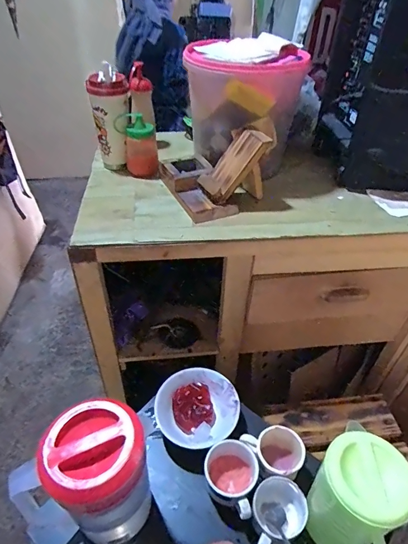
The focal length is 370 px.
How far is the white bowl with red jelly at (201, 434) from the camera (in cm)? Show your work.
Endpoints: (153, 407), (240, 407)
Real size ≈ 16.6 cm
Size in the image = 240 - 153 = 87 px
Distance = focal length × real size / size in the image = 370 × 16.6 / 87 = 70.6 cm
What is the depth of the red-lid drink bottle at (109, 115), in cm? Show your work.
Endpoints: (102, 62), (124, 166)
Real size ≈ 23.8 cm
Size in the image = √((124 - 102)² + (166 - 62)²) = 106 px
Distance = focal length × real size / size in the image = 370 × 23.8 / 106 = 83.1 cm
